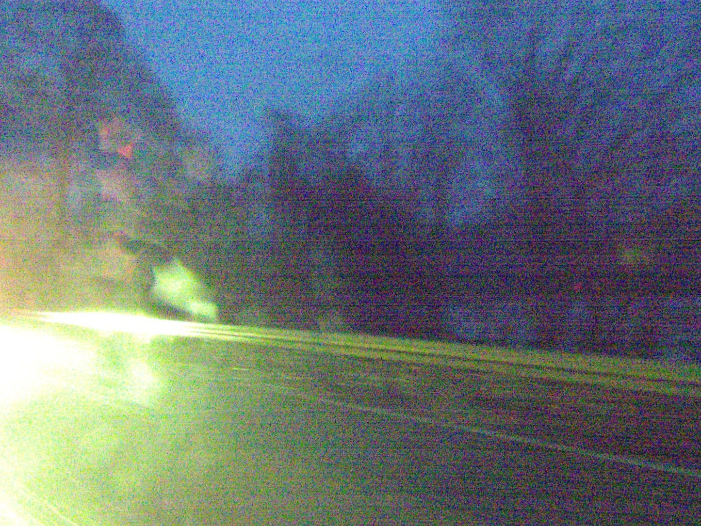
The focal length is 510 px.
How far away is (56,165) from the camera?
26.7 m

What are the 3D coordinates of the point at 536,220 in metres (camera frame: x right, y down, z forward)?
(11.53, -2.54, 32.01)

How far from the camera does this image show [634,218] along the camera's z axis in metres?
24.9

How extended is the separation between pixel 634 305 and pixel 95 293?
224 ft

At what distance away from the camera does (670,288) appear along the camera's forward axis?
80.4ft

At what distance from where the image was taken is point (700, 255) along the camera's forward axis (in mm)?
23626

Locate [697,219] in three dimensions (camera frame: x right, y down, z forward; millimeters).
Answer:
(14205, -1719, 21031)

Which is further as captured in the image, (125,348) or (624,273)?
(624,273)

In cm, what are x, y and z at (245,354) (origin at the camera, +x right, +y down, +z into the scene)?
(-212, 179, 1034)

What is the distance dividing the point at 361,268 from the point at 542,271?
16104mm

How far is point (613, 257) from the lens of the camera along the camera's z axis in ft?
88.4

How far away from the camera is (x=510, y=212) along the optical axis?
96.4ft

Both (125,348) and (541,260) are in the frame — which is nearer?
(125,348)

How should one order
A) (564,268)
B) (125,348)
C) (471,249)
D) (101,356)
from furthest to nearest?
(471,249), (564,268), (125,348), (101,356)

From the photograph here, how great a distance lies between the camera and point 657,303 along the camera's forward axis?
24876 mm

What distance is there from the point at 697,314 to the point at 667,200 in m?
8.01

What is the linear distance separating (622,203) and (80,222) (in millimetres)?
27049

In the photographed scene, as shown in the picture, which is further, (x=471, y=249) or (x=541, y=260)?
(x=471, y=249)

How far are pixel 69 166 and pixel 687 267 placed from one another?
1250 inches

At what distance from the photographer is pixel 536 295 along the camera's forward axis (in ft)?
105

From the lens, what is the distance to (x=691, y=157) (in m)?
24.4

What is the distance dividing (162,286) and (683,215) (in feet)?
181

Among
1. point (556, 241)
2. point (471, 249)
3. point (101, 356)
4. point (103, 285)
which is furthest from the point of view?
point (103, 285)
